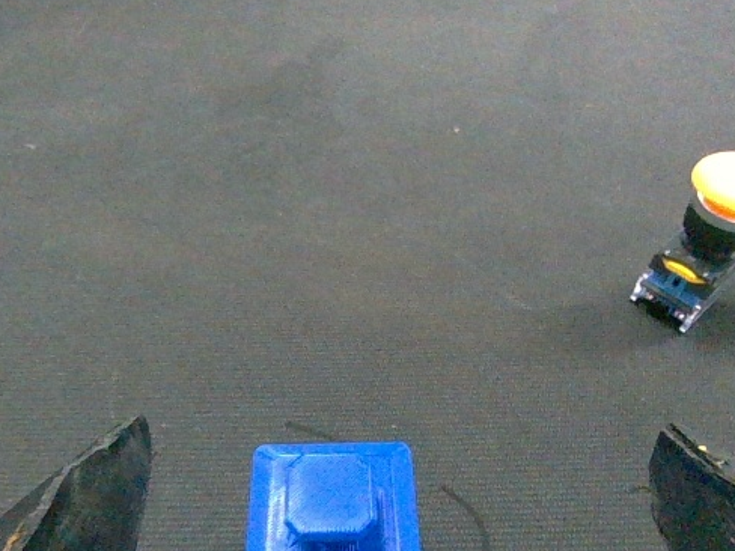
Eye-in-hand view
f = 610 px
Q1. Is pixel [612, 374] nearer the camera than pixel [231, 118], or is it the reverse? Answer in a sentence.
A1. Pixel [612, 374] sits closer.

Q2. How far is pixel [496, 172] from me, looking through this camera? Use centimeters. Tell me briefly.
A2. About 38.9 cm.

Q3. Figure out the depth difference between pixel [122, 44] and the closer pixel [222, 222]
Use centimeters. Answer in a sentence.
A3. Pixel [122, 44] is farther by 16.7 cm.

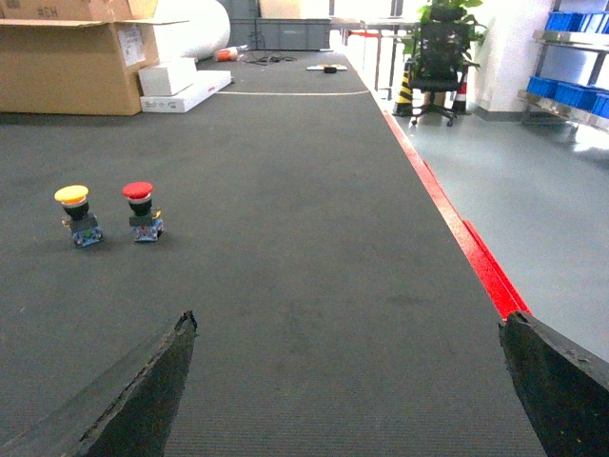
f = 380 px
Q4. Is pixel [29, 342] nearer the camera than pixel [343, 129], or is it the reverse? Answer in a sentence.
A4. Pixel [29, 342] sits closer.

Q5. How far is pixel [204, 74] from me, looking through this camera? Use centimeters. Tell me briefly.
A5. About 149.8 cm.

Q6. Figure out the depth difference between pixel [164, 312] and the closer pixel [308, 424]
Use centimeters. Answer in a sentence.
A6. Pixel [164, 312] is farther by 10.5 cm.

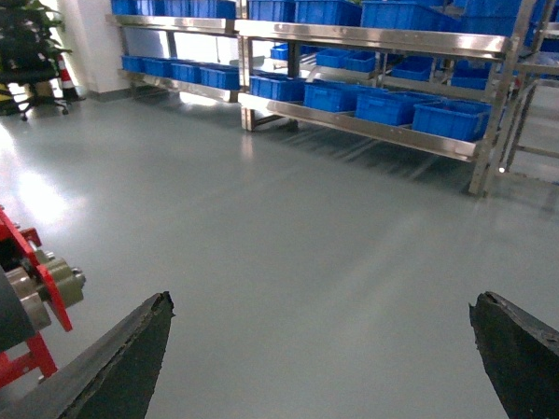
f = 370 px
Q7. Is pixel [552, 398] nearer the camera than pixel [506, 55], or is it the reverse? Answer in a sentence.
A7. Pixel [552, 398] sits closer.

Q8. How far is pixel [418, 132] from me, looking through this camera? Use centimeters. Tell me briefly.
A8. About 228.0 cm.

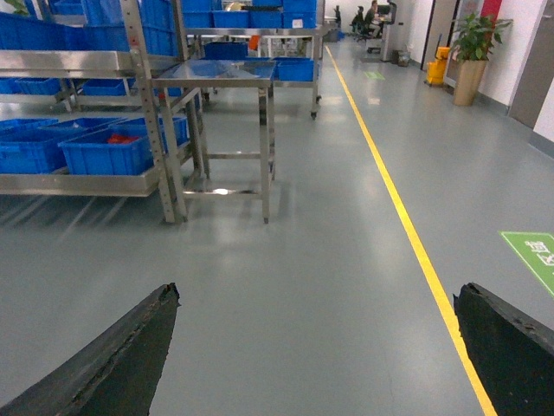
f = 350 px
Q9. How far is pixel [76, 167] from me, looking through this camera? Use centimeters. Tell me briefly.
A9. About 168.6 cm.

